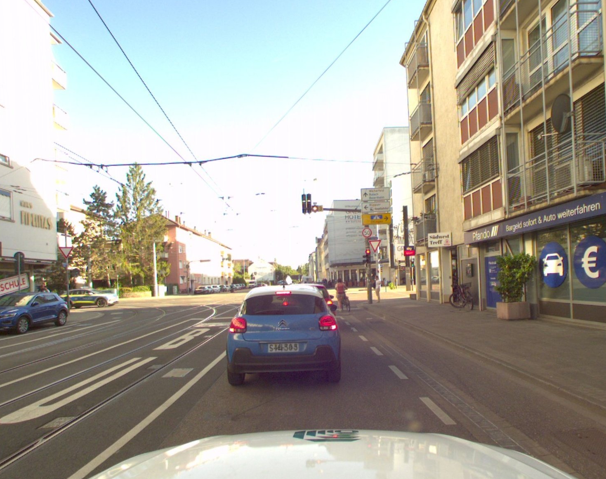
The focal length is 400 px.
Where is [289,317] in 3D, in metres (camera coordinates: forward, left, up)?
(5.68, 0.17, -1.11)

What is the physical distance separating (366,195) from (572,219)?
1503 cm

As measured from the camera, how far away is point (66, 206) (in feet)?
91.8

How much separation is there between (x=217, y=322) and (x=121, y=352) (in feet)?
20.5

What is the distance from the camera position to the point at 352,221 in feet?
245

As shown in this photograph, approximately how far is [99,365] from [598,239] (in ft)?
35.8

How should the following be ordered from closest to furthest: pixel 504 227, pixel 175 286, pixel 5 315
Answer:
pixel 504 227
pixel 5 315
pixel 175 286

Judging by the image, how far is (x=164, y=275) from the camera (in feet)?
204

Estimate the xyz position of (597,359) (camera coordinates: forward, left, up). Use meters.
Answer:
(5.78, -4.53, -1.81)

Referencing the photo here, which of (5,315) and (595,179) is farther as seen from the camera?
(5,315)

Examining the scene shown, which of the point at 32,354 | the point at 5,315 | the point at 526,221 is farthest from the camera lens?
the point at 5,315

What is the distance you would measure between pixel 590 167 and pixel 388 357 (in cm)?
601

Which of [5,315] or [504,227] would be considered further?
[5,315]

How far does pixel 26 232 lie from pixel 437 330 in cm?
2238

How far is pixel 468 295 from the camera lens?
14.7m

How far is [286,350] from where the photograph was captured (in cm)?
554

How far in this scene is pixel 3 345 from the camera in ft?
40.1

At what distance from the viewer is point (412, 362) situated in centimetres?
714

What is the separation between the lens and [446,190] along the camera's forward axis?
1797 cm

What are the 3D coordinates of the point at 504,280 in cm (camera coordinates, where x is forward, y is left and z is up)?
(1110, -577, -117)

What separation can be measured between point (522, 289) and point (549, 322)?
1618 mm

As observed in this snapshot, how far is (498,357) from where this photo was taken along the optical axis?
651cm

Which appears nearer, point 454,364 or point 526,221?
point 454,364
